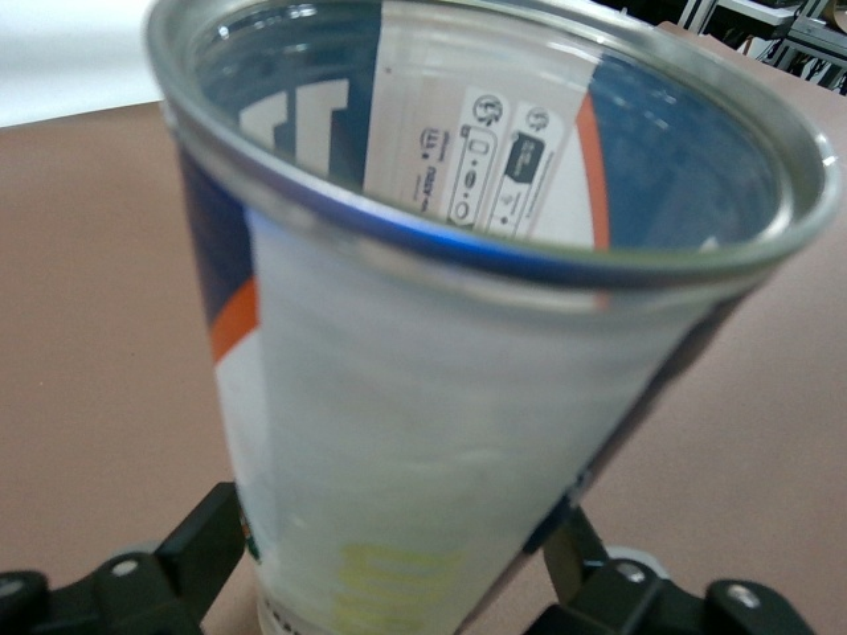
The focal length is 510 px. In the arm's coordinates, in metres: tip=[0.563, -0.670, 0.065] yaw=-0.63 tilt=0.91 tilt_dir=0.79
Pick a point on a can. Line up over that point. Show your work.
Can: pixel (450, 332)
Going straight down, the gripper lands at: (375, 588)
Gap right in the picture ≈ -0.006 m, after correcting for the viewing angle (in raw pixels, the point is right of the landing spot)
Gap up in the picture ≈ -0.026 m, after correcting for the viewing angle (in raw pixels, the point is above the landing spot)
Picture right, in the arm's axes = (cos(yaw), sin(yaw)) = (cos(-0.63), sin(-0.63)) = (0.808, -0.589)
Picture up, in the arm's axes = (-sin(yaw), cos(yaw)) = (0.589, 0.808)
Move = gap right × picture right + gap up × picture up = -0.006 × (0.808, -0.589) + (-0.026) × (0.589, 0.808) = (-0.020, -0.017) m
Target = tip + move = (0.563, -0.670) + (-0.020, -0.017) = (0.543, -0.687) m
Length of the move = √((-0.020)² + (-0.017)²) = 0.026 m
Lined up already (within 0.02 m)? 0.026 ≥ 0.02, so no
